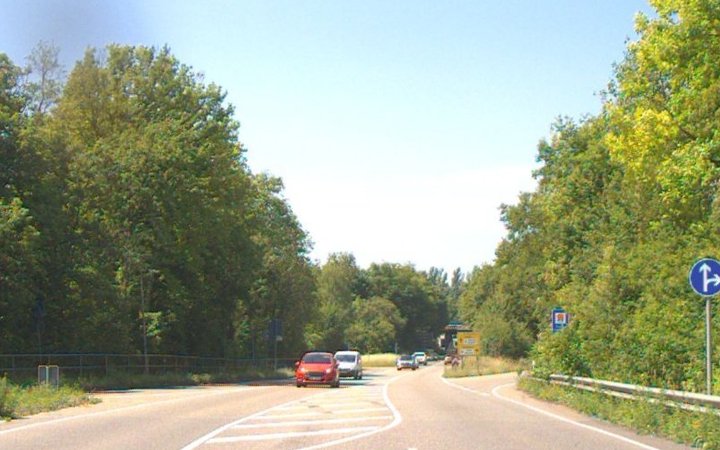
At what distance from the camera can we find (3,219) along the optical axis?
5423cm

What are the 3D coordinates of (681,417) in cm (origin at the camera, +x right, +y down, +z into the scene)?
(514, 294, 2299)

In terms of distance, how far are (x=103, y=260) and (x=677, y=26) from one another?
123 ft

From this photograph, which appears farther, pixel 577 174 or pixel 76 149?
pixel 76 149

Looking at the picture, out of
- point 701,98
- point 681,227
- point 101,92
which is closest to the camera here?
point 701,98

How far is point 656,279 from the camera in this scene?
34.0 m

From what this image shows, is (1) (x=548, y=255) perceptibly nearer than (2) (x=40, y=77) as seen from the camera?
Yes

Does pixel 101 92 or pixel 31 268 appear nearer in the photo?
pixel 31 268

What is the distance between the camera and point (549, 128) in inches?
2265

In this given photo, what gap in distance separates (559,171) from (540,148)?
518 centimetres

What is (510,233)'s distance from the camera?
66.0 metres

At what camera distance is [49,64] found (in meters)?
63.7

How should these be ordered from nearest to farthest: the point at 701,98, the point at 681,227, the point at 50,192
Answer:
the point at 701,98, the point at 681,227, the point at 50,192

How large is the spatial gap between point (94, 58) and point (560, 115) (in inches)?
1004

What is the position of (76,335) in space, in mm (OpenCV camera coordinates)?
(-12112, 4498, 61015)

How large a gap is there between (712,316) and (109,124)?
44.0 m

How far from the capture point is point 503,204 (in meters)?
65.5

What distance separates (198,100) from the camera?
71114mm

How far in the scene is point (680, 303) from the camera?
31.5 metres

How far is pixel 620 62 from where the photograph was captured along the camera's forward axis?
44885mm

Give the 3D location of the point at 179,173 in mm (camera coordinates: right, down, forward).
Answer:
(-8357, -2244, 66707)

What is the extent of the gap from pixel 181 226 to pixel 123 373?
14449 millimetres

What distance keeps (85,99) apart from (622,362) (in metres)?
39.8
